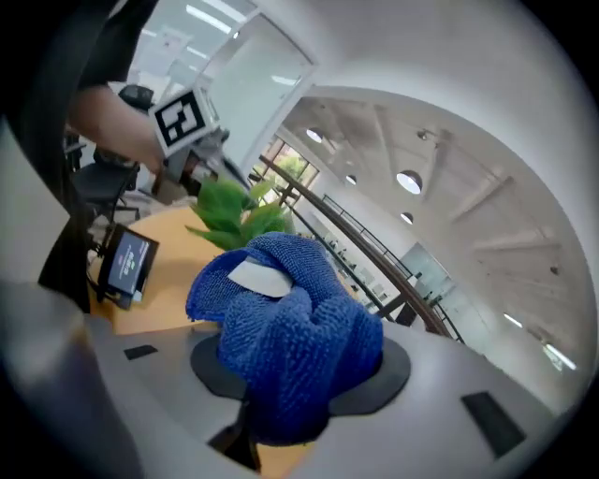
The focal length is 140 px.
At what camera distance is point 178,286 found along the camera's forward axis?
0.23m

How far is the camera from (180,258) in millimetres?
281

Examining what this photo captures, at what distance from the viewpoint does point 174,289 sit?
0.22 metres
